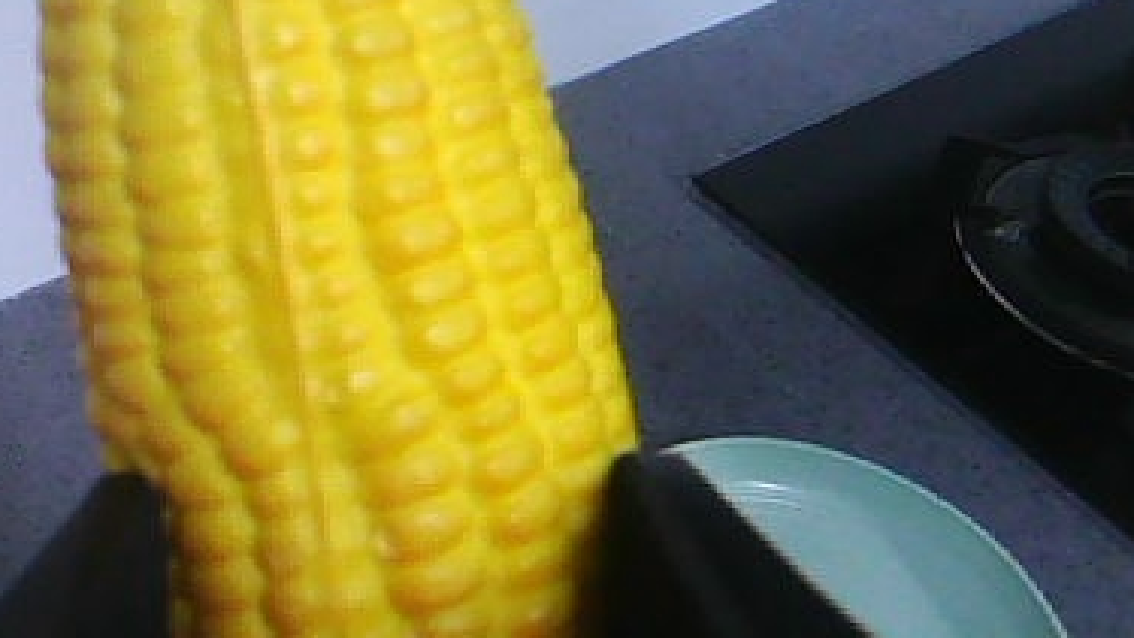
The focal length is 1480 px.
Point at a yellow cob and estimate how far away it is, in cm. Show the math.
Position in the image: (343, 309)
Edges: (76, 296), (582, 219)
Span in the image = sqrt((582 - 76)^2 + (296 - 219)^2) = 512 px
True span ≈ 4.0 cm
Distance = focal length * true span / span in the image = 1480 * 4.0 / 512 = 11.6 cm
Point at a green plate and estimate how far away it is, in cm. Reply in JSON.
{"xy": [893, 554], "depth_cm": 57.4}
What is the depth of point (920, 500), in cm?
59.0
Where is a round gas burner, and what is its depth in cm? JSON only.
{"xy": [1129, 252], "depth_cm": 67.1}
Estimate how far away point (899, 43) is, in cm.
84.3
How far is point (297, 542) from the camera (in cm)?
10.6
